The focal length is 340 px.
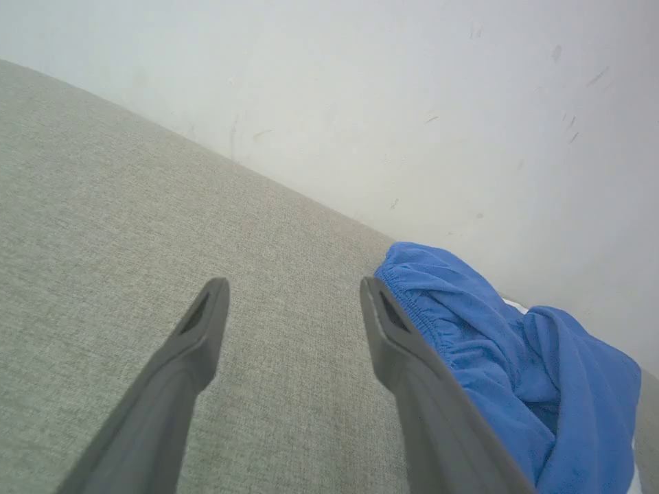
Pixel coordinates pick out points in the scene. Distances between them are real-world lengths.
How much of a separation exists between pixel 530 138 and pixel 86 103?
20.62 inches

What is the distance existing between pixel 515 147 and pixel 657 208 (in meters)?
0.248

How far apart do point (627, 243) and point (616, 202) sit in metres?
0.086

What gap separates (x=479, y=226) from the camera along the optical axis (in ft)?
1.776

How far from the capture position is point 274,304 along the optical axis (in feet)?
0.675

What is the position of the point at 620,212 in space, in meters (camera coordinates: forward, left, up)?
(0.518, -0.429, 0.051)

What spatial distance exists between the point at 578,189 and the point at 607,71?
157 millimetres

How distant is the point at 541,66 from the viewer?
413 millimetres

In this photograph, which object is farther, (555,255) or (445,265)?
(555,255)

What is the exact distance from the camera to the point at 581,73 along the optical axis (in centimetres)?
41.7

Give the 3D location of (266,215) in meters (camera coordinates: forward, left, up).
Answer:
(0.287, 0.054, 0.027)

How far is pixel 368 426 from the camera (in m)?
0.176

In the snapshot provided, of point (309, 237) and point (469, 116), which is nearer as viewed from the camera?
point (309, 237)

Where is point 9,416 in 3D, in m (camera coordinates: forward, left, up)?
(0.109, 0.112, -0.060)

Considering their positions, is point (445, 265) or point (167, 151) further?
point (167, 151)

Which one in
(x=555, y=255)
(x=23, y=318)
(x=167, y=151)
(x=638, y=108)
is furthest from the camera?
(x=555, y=255)

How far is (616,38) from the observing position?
1.296ft

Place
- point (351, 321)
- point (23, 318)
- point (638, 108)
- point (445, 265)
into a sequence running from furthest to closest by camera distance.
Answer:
point (638, 108) → point (445, 265) → point (351, 321) → point (23, 318)

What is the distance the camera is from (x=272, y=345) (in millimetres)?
183

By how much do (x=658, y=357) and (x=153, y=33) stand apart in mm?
1047

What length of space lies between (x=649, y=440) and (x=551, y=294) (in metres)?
0.313

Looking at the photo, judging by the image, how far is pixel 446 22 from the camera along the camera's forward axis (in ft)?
1.283

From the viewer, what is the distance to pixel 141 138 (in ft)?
0.967
